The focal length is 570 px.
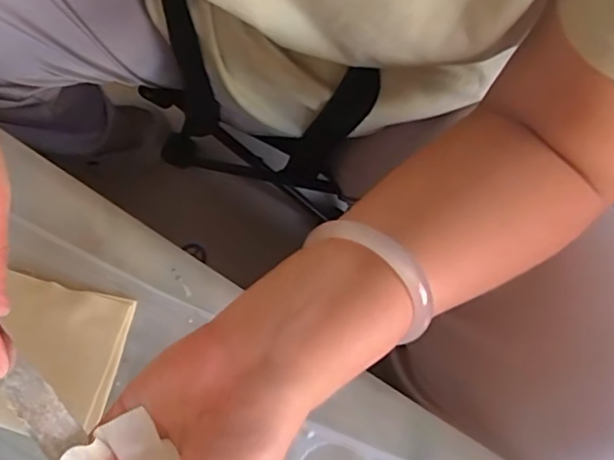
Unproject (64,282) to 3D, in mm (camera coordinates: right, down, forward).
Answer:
(-148, 32, 327)

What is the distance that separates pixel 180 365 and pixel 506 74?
0.782ft

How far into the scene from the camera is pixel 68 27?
0.44m

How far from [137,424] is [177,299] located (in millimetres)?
100

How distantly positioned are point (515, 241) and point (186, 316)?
0.18m

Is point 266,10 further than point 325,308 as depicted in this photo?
Yes

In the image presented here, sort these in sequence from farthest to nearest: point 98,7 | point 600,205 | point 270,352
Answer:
1. point 98,7
2. point 600,205
3. point 270,352

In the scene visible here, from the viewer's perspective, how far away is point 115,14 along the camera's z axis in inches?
18.22

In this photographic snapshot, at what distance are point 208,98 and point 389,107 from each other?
0.16 metres

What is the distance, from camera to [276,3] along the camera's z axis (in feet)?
1.04

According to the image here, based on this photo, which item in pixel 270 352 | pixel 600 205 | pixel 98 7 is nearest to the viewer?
pixel 270 352

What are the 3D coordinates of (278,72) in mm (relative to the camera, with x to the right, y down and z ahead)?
(-23, -115, 422)

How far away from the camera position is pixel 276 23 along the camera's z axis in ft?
1.09

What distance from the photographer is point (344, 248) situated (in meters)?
0.27

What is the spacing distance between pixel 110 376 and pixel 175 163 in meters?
0.49

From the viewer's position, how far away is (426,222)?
0.28 meters

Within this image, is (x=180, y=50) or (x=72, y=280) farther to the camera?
(x=180, y=50)

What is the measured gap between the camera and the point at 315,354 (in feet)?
0.79

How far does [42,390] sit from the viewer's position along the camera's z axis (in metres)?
0.24

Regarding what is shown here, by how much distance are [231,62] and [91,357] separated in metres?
0.25

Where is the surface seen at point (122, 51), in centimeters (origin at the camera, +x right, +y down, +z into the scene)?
(-16.4, -15.7, 48.9)

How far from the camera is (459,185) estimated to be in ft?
0.94

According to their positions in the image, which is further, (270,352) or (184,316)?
(184,316)
